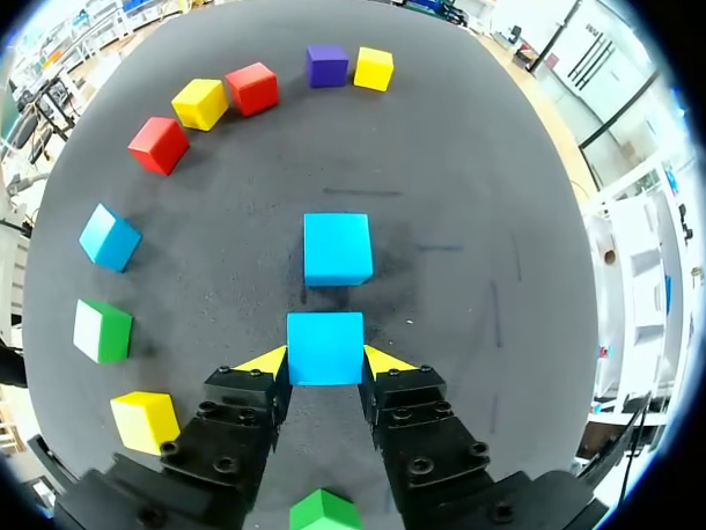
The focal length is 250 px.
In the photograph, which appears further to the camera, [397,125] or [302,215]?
[397,125]

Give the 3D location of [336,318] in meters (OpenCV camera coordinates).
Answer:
(-0.007, 0.021, 0.096)

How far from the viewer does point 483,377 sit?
13.8 centimetres

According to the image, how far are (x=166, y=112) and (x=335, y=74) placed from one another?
0.158 m

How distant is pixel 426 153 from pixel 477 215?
6.1 centimetres

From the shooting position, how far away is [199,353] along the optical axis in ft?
0.364

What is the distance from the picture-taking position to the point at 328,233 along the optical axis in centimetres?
10.9

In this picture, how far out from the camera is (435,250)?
151 mm

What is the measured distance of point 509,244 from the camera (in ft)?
0.546

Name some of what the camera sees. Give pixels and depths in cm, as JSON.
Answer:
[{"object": "blue cube", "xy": [324, 348], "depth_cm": 9.2}]

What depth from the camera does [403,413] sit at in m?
0.065

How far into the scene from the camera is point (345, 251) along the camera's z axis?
4.28 inches

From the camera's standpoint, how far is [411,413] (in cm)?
6.6

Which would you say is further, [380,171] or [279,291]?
[380,171]

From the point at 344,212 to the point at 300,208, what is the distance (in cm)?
2.7

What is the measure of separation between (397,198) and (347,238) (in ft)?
0.208

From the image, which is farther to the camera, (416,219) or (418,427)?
(416,219)

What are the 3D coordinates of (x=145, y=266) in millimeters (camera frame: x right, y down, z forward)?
(-130, 2, 113)
